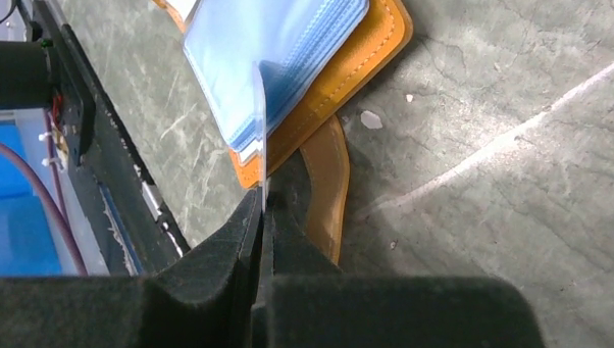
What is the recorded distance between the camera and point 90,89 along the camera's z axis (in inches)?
13.77

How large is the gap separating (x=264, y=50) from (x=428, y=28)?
2.33 inches

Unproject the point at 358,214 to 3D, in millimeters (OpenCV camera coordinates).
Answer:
(16, 13, 145)

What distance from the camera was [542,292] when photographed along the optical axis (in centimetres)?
10.5

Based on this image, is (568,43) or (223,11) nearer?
(568,43)

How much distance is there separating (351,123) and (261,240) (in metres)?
0.05

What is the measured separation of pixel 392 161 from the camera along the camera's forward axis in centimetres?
13.2

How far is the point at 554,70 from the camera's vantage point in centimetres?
9.5

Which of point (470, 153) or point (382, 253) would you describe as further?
point (382, 253)

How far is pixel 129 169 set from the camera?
0.994 ft

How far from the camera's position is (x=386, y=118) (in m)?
0.13

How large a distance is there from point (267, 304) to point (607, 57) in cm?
8.9

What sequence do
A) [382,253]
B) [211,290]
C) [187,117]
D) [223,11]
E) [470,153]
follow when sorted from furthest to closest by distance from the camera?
[187,117] > [223,11] > [382,253] > [470,153] > [211,290]

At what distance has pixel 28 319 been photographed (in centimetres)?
3.1

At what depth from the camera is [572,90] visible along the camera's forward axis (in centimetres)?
9.4

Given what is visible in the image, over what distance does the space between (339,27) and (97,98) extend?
276 millimetres

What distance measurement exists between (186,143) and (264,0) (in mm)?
107

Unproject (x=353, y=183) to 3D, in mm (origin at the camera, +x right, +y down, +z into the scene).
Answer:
(15, 3, 144)

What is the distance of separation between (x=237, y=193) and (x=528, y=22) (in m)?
0.14

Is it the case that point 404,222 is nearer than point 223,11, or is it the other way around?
point 404,222

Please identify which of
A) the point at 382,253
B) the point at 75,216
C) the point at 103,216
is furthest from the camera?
the point at 75,216

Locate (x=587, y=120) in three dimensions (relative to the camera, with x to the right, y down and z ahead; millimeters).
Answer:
(57, -11, 93)

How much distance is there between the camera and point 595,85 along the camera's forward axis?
9.0 cm
